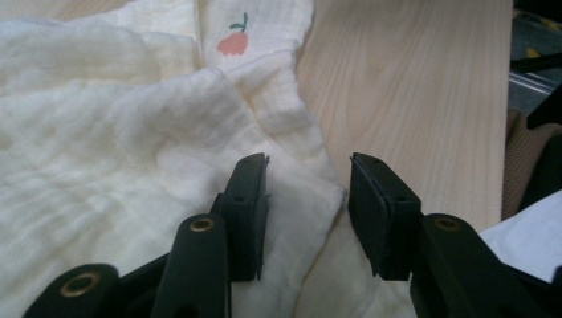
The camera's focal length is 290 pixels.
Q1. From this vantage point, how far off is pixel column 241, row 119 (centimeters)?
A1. 10.0

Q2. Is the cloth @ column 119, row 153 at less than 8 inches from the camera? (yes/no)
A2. yes

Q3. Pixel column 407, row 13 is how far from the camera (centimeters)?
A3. 17.1

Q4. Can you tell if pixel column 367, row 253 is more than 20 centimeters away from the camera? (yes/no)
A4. no

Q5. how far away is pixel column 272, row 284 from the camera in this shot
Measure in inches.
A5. 3.1

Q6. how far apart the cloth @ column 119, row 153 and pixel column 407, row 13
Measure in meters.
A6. 0.173

